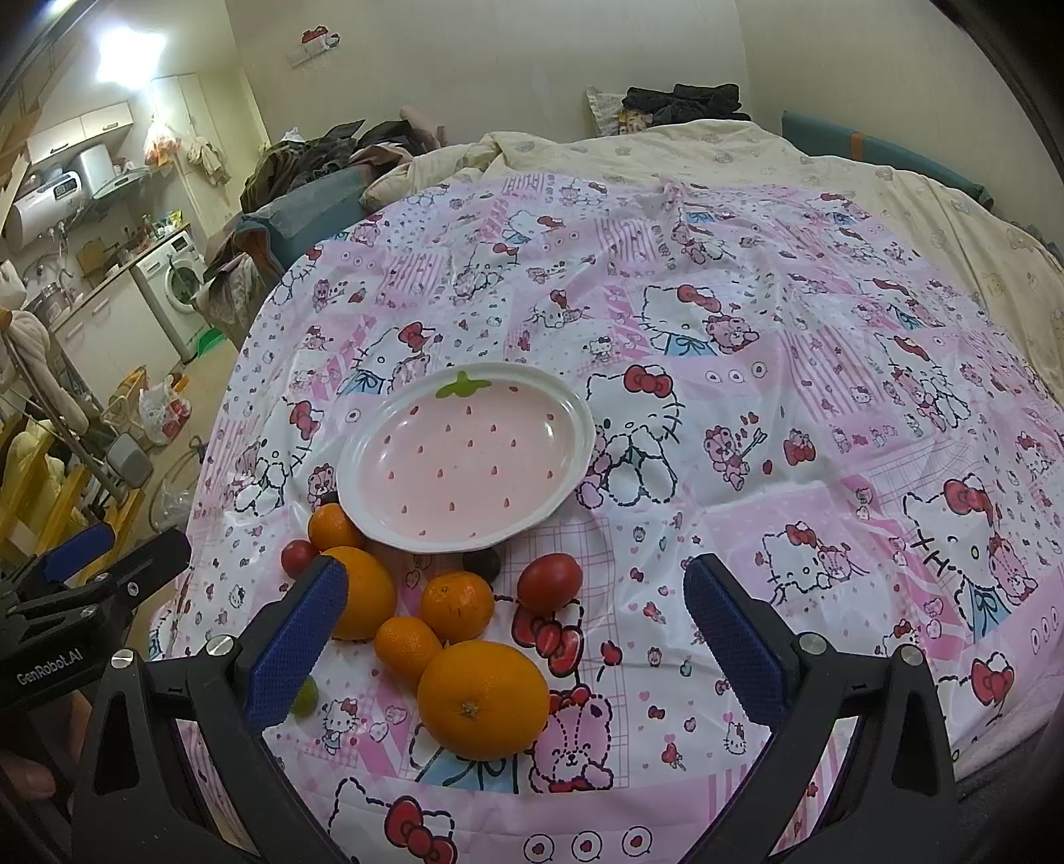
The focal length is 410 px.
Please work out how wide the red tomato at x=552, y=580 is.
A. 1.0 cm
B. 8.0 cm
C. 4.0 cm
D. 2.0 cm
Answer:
C.
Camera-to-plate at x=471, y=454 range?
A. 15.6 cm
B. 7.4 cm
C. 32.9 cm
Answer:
C.
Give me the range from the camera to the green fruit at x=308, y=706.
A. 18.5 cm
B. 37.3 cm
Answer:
A.
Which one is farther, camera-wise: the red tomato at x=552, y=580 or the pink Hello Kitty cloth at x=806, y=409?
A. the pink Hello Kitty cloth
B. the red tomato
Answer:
A.
